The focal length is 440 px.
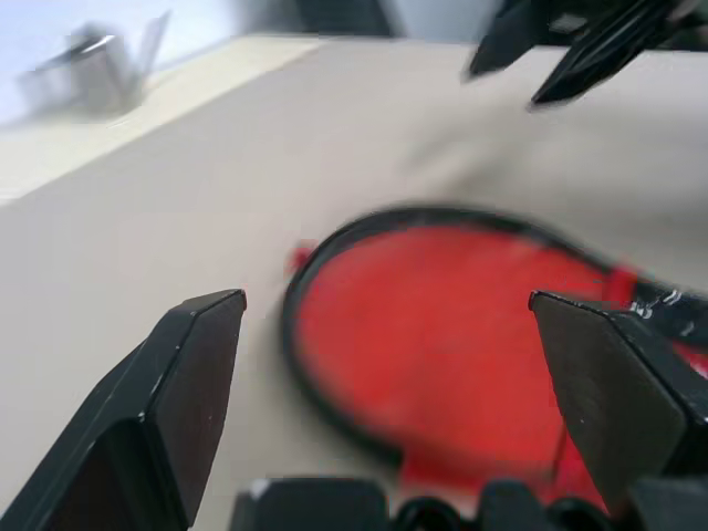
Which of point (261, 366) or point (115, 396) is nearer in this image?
point (115, 396)

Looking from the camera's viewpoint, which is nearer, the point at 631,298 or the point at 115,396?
the point at 115,396

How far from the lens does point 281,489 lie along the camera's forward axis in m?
0.055

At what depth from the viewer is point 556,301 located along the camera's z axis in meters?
0.094

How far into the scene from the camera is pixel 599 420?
2.92 inches

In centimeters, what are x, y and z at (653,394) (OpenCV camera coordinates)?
(4.4, 1.8, 6.3)

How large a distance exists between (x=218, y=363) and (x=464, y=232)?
21.5cm

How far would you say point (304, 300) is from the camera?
240 mm

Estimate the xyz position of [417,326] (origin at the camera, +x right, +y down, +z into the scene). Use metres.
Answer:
(0.032, 0.029, 0.219)

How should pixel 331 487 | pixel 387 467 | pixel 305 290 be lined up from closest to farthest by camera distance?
pixel 331 487 < pixel 387 467 < pixel 305 290

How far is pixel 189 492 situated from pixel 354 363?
0.138m

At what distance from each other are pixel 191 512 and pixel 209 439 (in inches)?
0.47

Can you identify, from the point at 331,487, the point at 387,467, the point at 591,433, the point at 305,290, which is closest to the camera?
the point at 331,487

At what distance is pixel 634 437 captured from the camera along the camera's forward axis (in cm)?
6.5

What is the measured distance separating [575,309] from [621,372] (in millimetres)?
18

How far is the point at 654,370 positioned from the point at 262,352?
0.197 meters

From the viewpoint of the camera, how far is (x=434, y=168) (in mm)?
367

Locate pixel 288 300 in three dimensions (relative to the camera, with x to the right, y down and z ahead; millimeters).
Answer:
(-36, 17, 245)

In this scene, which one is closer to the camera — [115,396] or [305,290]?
[115,396]

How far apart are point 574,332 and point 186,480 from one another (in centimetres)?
7.4

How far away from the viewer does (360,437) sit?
17.8cm

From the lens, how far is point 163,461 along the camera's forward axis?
0.062 m

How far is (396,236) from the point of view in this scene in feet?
0.903
